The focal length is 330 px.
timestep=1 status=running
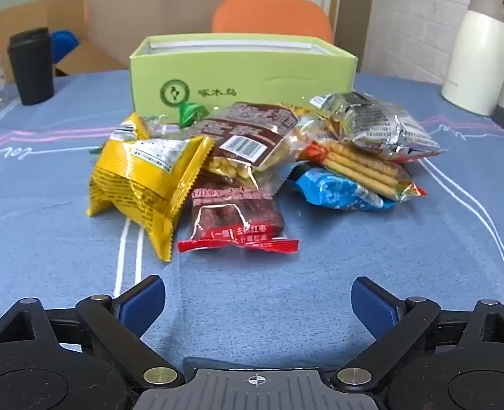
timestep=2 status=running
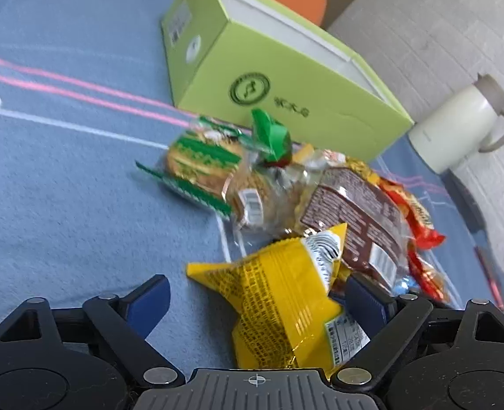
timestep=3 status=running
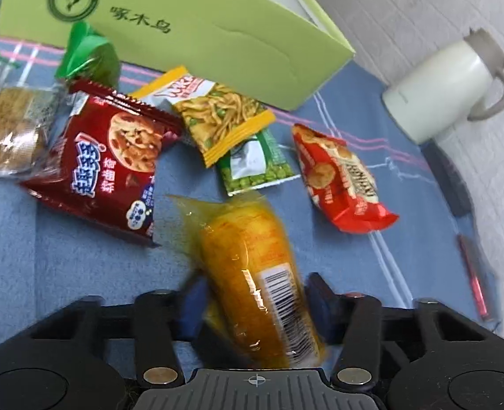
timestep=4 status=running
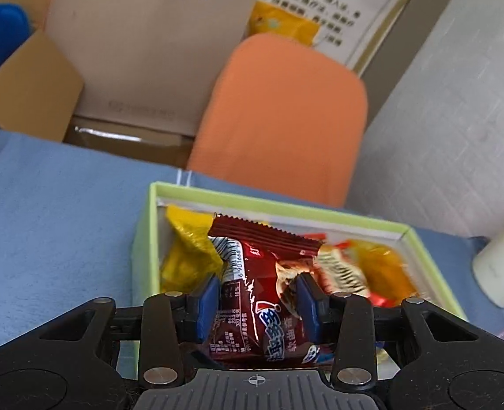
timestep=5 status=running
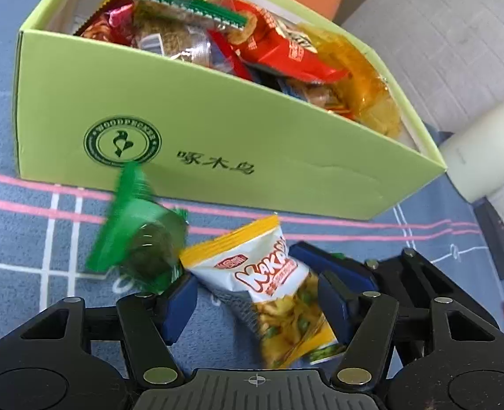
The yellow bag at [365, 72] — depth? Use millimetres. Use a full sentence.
The yellow bag at [365, 72] has a depth from the camera of 217 millimetres.

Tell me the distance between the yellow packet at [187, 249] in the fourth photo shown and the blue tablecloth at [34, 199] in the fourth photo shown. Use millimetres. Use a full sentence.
Between the yellow packet at [187, 249] in the fourth photo shown and the blue tablecloth at [34, 199] in the fourth photo shown, the distance is 172 millimetres.

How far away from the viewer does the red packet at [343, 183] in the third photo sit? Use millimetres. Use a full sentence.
The distance from the camera to the red packet at [343, 183] in the third photo comes out to 245 millimetres.

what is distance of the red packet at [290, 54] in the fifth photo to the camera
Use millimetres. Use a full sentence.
The camera is separated from the red packet at [290, 54] in the fifth photo by 175 millimetres.

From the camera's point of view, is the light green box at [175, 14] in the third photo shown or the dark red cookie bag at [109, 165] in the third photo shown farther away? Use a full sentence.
For the dark red cookie bag at [109, 165] in the third photo shown versus the light green box at [175, 14] in the third photo shown, the deeper object is the light green box.

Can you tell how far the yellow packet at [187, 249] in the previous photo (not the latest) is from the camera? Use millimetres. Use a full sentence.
The distance from the camera to the yellow packet at [187, 249] in the previous photo (not the latest) is 226 millimetres.

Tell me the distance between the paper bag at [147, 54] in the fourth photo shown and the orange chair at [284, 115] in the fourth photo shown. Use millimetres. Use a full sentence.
Between the paper bag at [147, 54] in the fourth photo shown and the orange chair at [284, 115] in the fourth photo shown, the distance is 313 millimetres.

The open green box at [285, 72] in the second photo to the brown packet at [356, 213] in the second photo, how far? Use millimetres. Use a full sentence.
A straight line from the open green box at [285, 72] in the second photo to the brown packet at [356, 213] in the second photo would be 131 millimetres long.

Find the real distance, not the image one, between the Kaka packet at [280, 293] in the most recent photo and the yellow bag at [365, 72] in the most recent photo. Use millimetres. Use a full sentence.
The estimated distance from the yellow bag at [365, 72] in the most recent photo to the Kaka packet at [280, 293] in the most recent photo is 166 millimetres.

